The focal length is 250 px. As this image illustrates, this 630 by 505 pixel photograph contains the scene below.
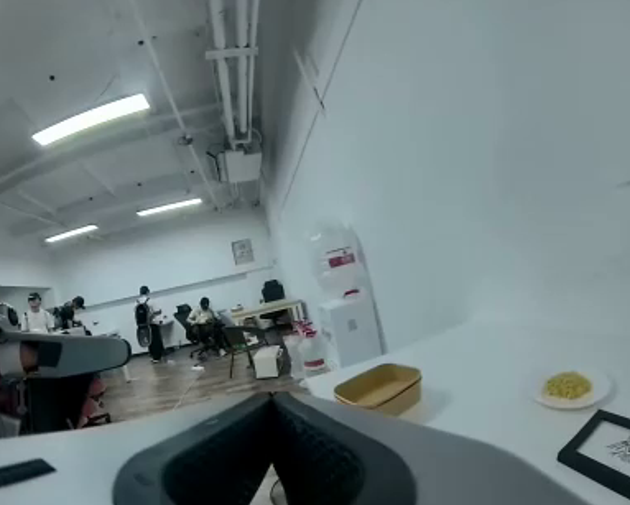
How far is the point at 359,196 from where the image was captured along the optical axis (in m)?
1.448

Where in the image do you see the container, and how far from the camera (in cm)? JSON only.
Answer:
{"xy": [380, 385], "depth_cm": 51.4}

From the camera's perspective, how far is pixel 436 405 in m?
0.407

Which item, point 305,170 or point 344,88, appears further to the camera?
point 305,170

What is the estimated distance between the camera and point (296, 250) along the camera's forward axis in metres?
3.396

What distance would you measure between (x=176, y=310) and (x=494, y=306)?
518.0 cm

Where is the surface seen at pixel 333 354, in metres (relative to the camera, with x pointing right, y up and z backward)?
(0.130, -0.662, -1.540)

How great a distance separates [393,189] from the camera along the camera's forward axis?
112.1 centimetres

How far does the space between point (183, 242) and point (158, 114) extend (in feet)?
8.924

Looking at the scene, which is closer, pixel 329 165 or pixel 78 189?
pixel 329 165

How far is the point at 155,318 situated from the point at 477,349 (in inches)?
210.63

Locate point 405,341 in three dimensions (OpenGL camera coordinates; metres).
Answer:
(0.484, -0.458, -1.238)

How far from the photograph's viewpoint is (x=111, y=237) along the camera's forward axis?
13.990ft

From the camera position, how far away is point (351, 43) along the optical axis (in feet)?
3.499

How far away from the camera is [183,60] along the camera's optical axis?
7.016 feet

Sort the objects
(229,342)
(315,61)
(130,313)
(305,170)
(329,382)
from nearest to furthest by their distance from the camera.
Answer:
(329,382) < (315,61) < (305,170) < (229,342) < (130,313)

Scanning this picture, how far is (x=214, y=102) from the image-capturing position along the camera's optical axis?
284.1 cm

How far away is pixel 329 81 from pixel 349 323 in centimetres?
149.7
